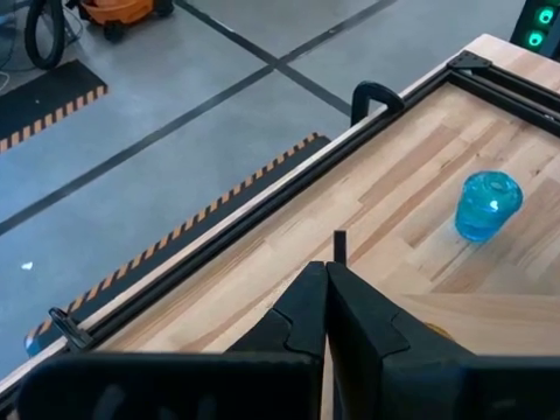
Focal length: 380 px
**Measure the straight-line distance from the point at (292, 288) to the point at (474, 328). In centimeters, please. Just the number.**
39.7

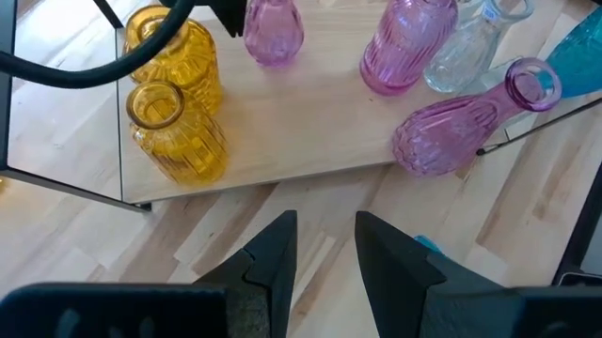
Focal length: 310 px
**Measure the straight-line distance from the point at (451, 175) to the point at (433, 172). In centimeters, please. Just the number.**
9.5

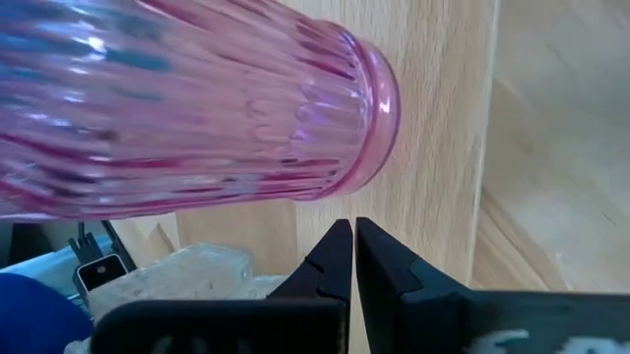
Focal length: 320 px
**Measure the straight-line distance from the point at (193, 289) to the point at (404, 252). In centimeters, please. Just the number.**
14.3

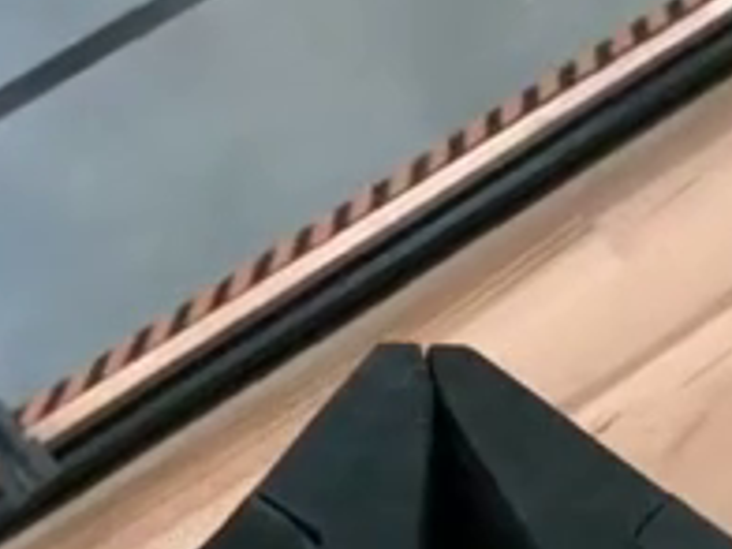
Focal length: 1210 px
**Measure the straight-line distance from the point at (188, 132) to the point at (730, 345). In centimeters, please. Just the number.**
145.4

